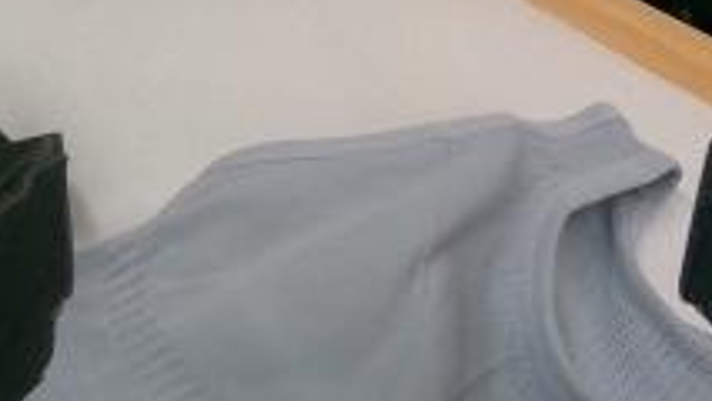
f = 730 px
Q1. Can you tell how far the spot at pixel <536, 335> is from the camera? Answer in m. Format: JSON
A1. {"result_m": 0.253}

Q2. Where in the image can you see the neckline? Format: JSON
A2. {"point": [600, 285]}

